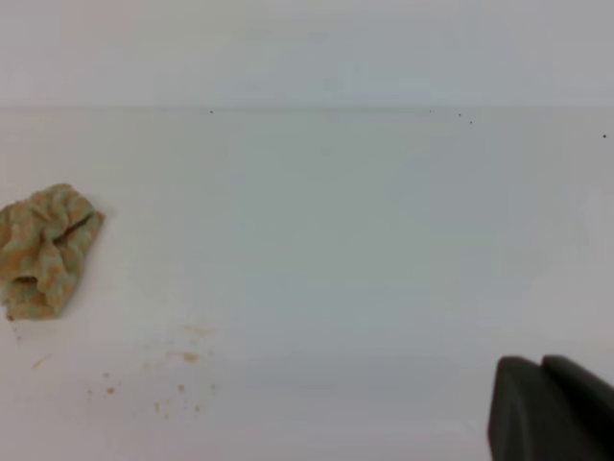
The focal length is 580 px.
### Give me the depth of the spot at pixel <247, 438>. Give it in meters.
Roughly 0.22 meters from the viewpoint.

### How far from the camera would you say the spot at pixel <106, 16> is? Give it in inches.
Estimated at 14 inches.

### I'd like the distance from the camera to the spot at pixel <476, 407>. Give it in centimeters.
About 22 centimeters from the camera.

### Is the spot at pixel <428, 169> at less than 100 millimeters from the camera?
no

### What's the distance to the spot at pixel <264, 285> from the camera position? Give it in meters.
0.27 meters from the camera.

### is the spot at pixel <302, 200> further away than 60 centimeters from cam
no

